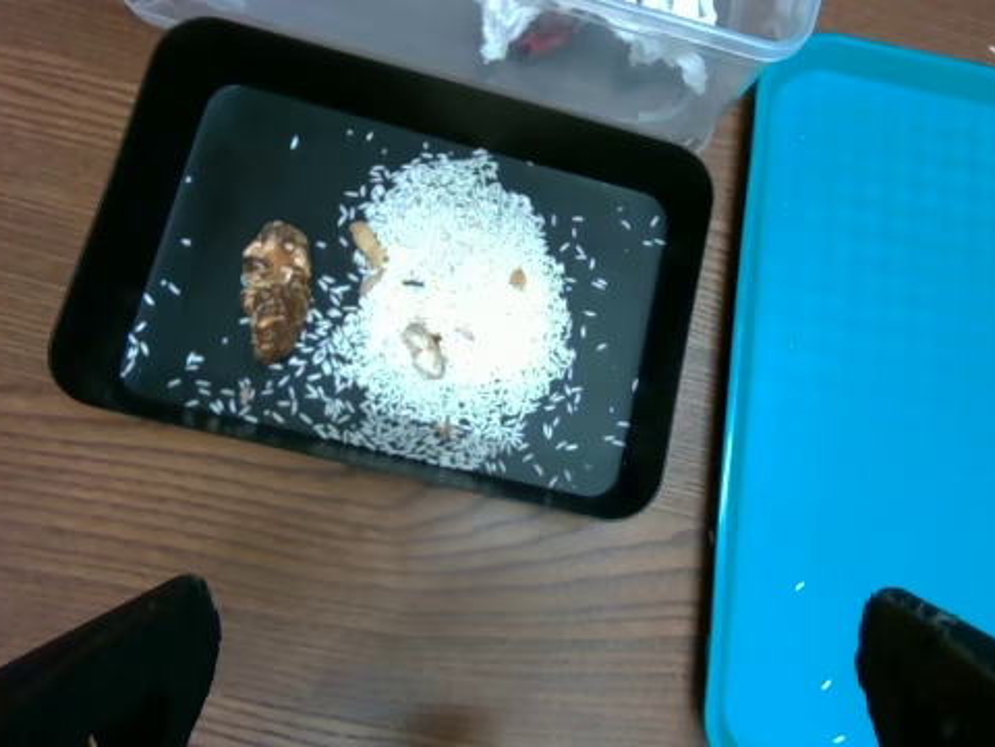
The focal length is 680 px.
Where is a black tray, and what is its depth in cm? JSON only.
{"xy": [214, 54], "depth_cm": 32.3}
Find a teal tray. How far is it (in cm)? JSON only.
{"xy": [956, 438], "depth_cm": 36.9}
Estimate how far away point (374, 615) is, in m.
0.318
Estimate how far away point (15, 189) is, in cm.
32.4
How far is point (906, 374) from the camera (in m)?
0.371
